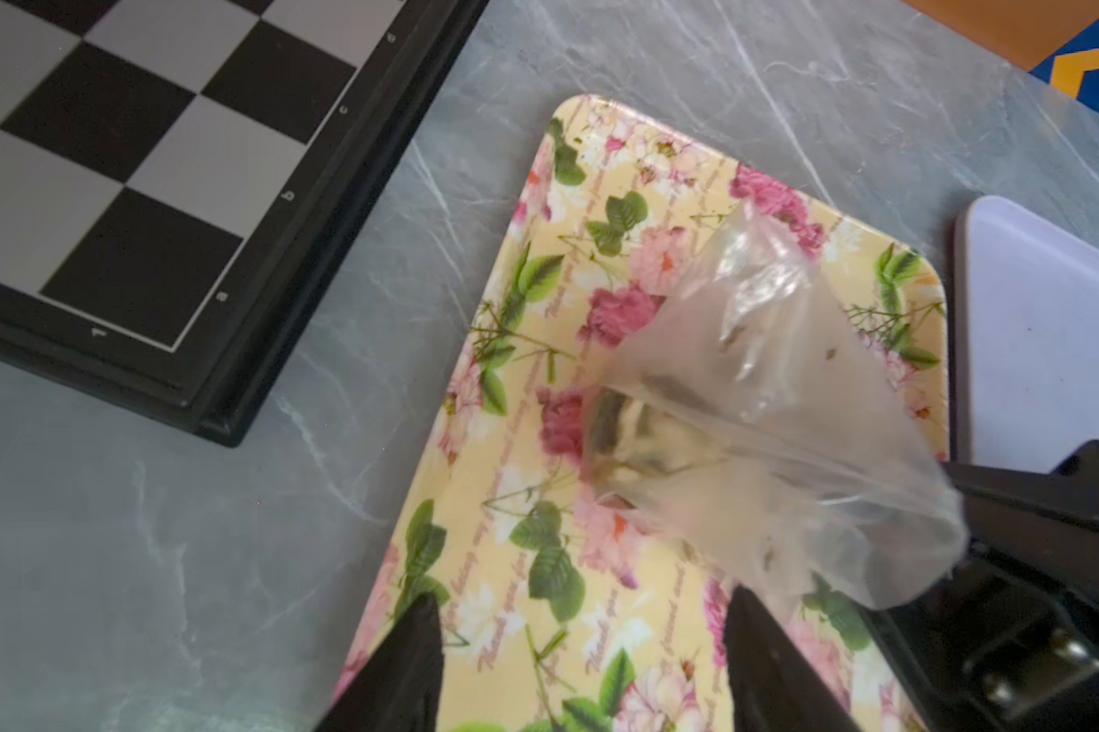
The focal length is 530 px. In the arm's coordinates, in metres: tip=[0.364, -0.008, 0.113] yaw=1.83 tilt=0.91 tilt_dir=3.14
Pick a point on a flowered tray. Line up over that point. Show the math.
Flowered tray: at (585, 700)
Spot straight below the gripper: (500, 590)
Error right in the picture ≈ 0.030 m
Error up in the picture ≈ -0.031 m
Picture right, in the arm's axes = (cos(yaw), sin(yaw)) = (cos(1.83), sin(1.83)) = (-0.256, 0.967)
Picture up, in the arm's axes = (-sin(yaw), cos(yaw)) = (-0.967, -0.256)
Move = error right × picture right + error up × picture up = 0.030 × (-0.256, 0.967) + (-0.031) × (-0.967, -0.256) = (0.022, 0.037) m
New position = tip + move = (0.364, -0.008) + (0.022, 0.037) = (0.386, 0.029) m
Distance to move = √(0.022² + 0.037²) = 0.043 m
Already lined up (within 0.02 m)? 0.043 ≥ 0.02, so no
